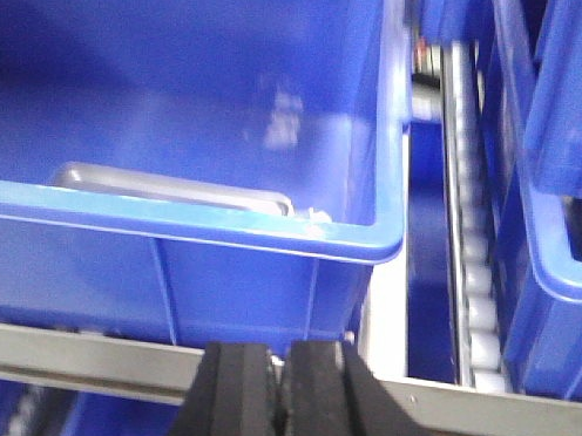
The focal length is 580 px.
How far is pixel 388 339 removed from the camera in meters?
0.46

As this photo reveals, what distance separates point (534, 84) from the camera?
40.5 centimetres

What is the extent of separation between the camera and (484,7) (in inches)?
27.86

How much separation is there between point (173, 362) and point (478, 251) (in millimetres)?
294

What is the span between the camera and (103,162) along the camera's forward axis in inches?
22.65

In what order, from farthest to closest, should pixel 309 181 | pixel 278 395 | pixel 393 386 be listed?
pixel 309 181 → pixel 393 386 → pixel 278 395

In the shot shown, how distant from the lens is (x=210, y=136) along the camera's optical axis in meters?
0.61

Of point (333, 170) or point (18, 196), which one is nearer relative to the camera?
point (18, 196)

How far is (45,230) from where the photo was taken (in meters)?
0.35

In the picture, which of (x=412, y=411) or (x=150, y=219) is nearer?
(x=150, y=219)

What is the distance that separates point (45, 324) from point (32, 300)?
0.04 m

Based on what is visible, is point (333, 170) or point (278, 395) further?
point (333, 170)

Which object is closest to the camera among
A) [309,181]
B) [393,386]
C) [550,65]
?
[550,65]

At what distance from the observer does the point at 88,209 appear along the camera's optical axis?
12.77 inches

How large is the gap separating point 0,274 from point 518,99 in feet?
1.24

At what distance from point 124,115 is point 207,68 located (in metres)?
0.10

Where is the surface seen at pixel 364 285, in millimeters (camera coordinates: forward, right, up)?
(366, 46, -43)

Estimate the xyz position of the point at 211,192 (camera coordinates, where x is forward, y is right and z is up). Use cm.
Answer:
(49.7, -6.9, 2.2)

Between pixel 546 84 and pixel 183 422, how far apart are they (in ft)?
1.00

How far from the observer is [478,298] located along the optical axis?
0.51 metres

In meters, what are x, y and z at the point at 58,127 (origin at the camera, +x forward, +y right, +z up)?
(0.607, -0.247, 0.097)

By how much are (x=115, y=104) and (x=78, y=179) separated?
155mm

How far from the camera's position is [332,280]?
357 mm
